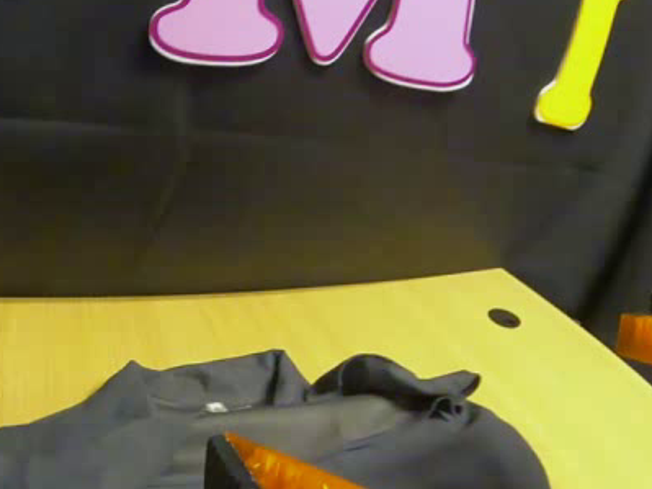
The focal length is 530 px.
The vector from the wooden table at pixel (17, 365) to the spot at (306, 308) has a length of 35cm.
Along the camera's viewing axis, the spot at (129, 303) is 56cm out.
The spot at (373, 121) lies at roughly 54cm from the camera.
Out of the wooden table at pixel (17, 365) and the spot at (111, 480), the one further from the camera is the wooden table at pixel (17, 365).
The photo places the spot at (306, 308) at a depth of 65cm.
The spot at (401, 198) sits 64cm from the camera.
